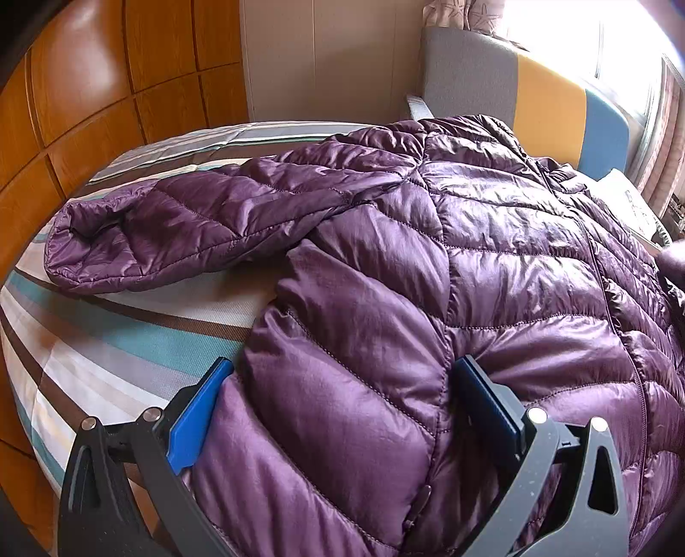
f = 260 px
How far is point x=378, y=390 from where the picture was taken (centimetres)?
8.7cm.
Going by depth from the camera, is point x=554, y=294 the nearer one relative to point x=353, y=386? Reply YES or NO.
NO.
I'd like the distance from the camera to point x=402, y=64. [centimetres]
87.6cm.
